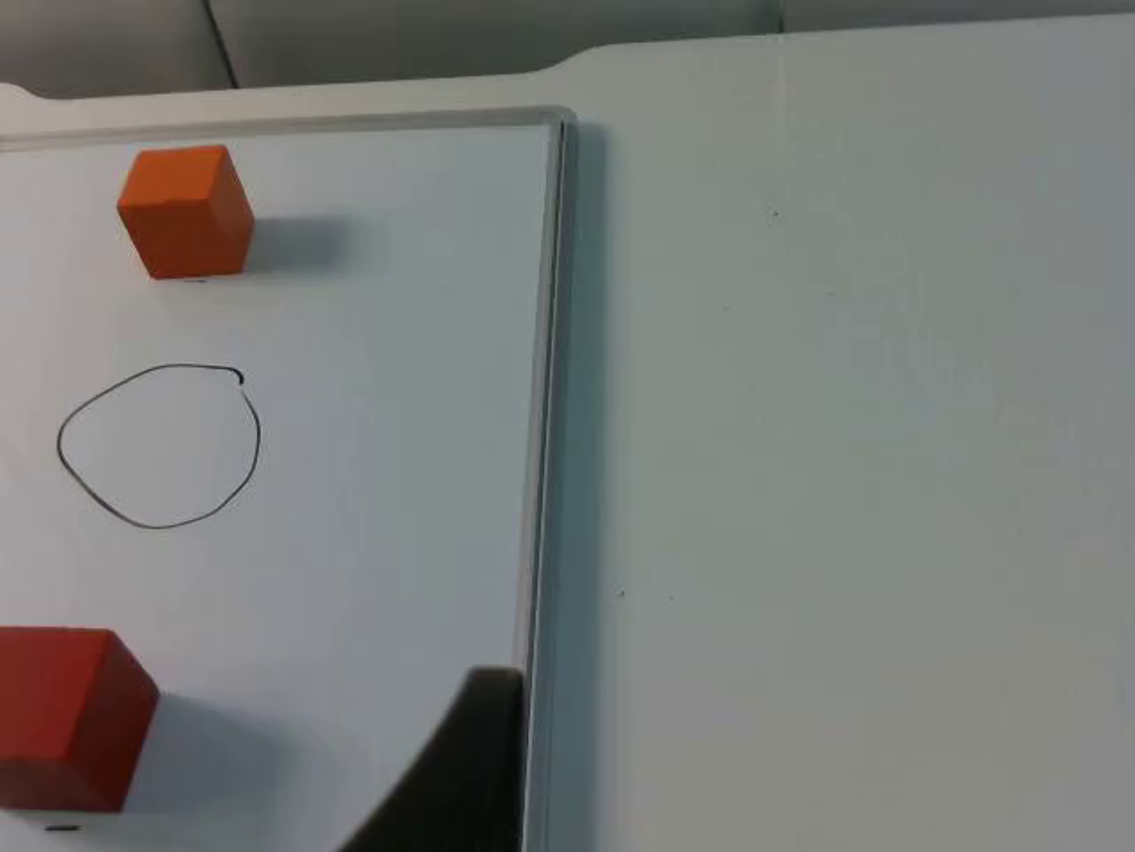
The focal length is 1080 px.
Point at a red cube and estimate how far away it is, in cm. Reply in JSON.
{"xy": [62, 716], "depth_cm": 36.2}
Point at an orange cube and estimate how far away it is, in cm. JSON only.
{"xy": [183, 212], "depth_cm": 55.6}
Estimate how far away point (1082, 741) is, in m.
0.387
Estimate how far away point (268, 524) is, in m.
0.477
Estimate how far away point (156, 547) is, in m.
0.473
